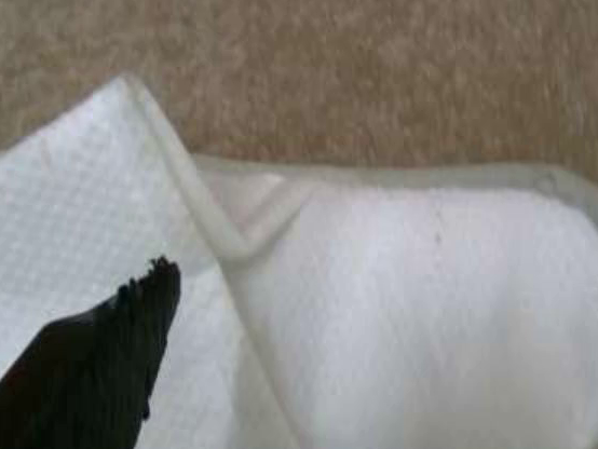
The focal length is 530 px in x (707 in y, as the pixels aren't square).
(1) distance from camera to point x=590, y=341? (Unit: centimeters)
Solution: It's 16.6 cm away.
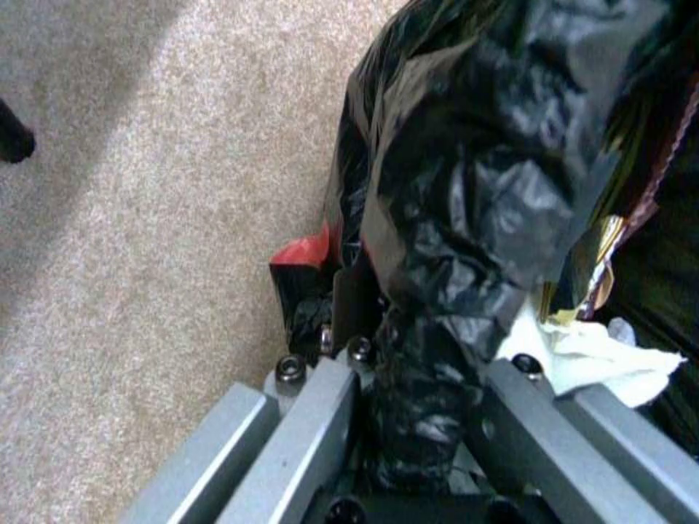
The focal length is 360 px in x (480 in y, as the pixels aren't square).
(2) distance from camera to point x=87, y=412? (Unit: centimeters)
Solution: It's 25.9 cm away.
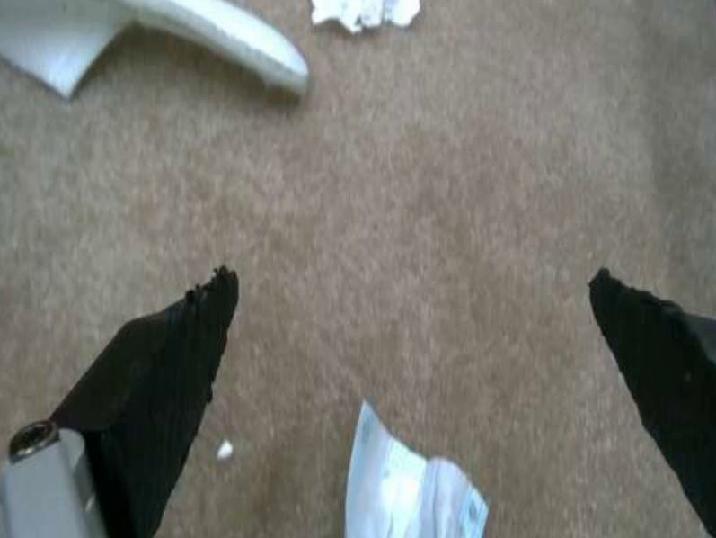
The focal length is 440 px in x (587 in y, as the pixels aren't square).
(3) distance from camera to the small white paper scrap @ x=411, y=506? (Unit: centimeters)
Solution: It's 20.2 cm away.
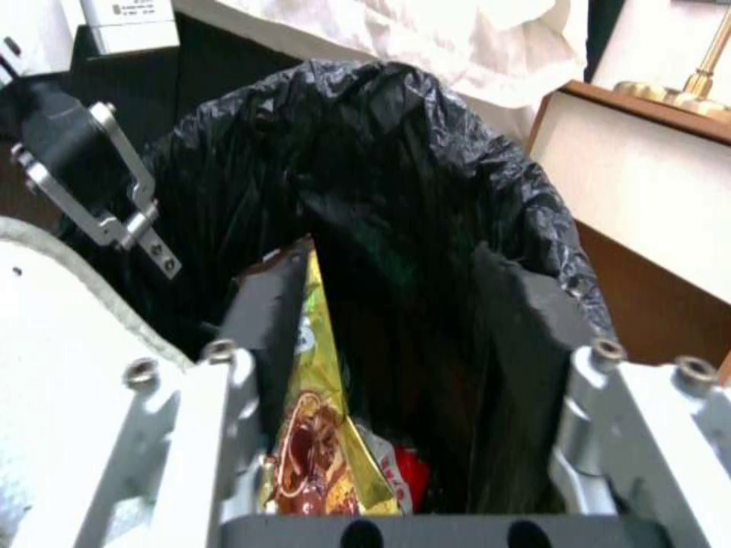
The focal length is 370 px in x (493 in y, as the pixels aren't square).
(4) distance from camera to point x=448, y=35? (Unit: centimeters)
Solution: It's 53.9 cm away.
